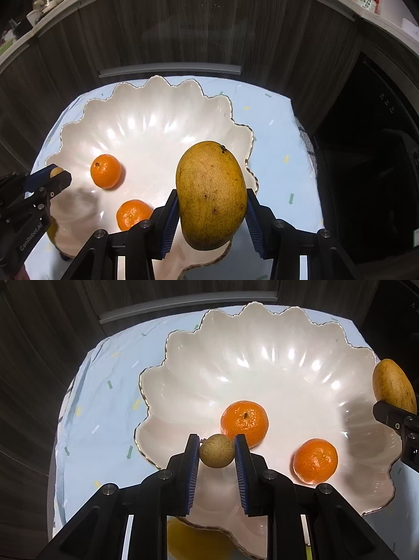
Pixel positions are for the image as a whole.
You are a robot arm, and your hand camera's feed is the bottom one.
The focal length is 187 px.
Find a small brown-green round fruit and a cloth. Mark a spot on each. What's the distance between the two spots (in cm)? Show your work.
Small brown-green round fruit: at (217, 451), depth ≈ 10.6 cm
Cloth: at (104, 428), depth ≈ 20.1 cm
Gap across the image ≈ 14.3 cm
Depth gap = 20.1 − 10.6 = 9.5 cm
Total distance = √(gap across the image² + depth gap²) = √(14.3² + 9.5²) = 17.2 cm
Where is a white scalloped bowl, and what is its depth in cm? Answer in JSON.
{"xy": [279, 368], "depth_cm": 24.5}
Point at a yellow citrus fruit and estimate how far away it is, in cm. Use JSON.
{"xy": [197, 547], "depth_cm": 9.9}
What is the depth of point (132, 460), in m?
0.181
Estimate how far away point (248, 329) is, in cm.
23.9
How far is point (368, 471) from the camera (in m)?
0.132
